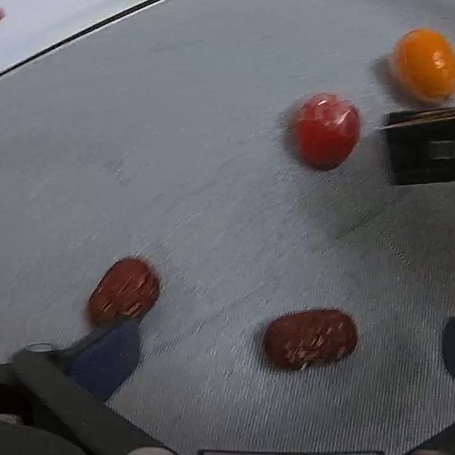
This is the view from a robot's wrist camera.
the date width, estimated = 20 mm
physical length of the date = 34 mm
the date depth = 160 mm
